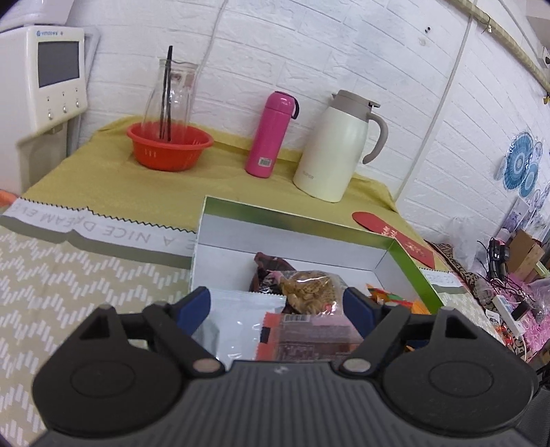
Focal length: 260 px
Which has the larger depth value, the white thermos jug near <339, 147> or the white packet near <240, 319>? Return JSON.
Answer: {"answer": "white thermos jug"}
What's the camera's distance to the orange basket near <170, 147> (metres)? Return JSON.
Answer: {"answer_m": 0.393}
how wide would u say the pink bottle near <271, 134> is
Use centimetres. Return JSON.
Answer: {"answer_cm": 6.3}
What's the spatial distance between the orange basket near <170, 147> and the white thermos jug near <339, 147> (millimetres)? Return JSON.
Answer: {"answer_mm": 349}
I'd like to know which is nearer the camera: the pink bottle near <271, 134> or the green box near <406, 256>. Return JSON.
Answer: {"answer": "green box"}
